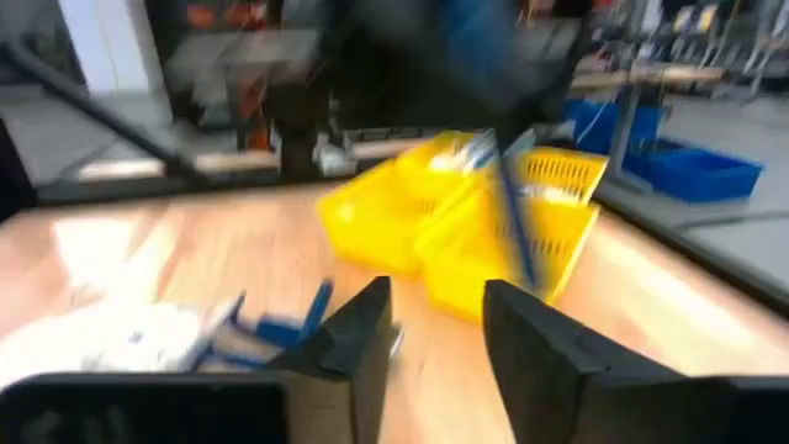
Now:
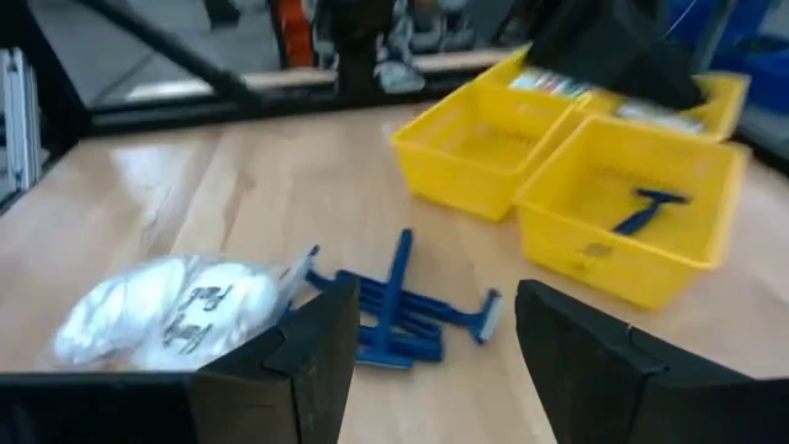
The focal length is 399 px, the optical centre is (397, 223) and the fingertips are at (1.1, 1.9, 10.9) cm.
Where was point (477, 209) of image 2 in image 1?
[392, 262]
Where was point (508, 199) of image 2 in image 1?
[415, 251]
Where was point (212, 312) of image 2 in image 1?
[135, 351]
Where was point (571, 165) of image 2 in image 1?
[467, 225]
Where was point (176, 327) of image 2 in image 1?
[100, 362]
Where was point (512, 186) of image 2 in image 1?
[418, 242]
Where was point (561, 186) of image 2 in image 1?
[459, 241]
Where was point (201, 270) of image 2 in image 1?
[129, 318]
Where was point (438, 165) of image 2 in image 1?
[355, 225]
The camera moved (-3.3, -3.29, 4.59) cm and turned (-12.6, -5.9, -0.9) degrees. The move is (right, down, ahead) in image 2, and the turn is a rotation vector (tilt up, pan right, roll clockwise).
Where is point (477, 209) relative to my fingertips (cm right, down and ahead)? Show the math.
Match in image 1: (392, 262)
Lens distortion: small
With the camera's turn undone = (392, 262) rotated by (12.6, 5.9, 0.9) degrees = (433, 174)
Disparity in x = 433 − 477 = -44 px
Pixels from centre = 433 − 397 = 36 px
Depth = (focal length × move right − pixels from centre × move ahead) / disparity = (399 × (-3.3) − 36 × 4.59) / (-44) = (-1316.7 − 165.24) / (-44) = -1481.94 / (-44) = 33.7 cm
Right of the camera = (x − centre x) × depth / focal length = (477 − 397) × 33.7 / 399 = 6.8 cm
Down from the camera = (y − centre y) × depth / focal length = (209 − 223) × 33.7 / 399 = -1.2 cm
From the fingertips = (right, down, depth) − fingertips = (6.8, -1.2, 33.7) − (1.1, 1.9, 10.9) = (5.7, -3.1, 22.8) cm
Between the fingers? no
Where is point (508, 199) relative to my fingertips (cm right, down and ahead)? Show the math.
Match in image 1: (415, 251)
Lens distortion: small
With the camera's turn undone = (415, 251) rotated by (12.6, 5.9, 0.9) degrees = (457, 163)
Disparity in x = 457 − 508 = -51 px
Pixels from centre = 457 − 397 = 60 px
Depth = (focal length × move right − pixels from centre × move ahead) / disparity = (399 × (-3.3) − 60 × 4.59) / (-51) = (-1316.7 − 275.4) / (-51) = -1592.1 / (-51) = 31.2 cm
Right of the camera = (x − centre x) × depth / focal length = (508 − 397) × 31.2 / 399 = 8.7 cm
Down from the camera = (y − centre y) × depth / focal length = (199 − 223) × 31.2 / 399 = -1.9 cm
From the fingertips = (right, down, depth) − fingertips = (8.7, -1.9, 31.2) − (1.1, 1.9, 10.9) = (7.6, -3.8, 20.3) cm
Between the fingers? no
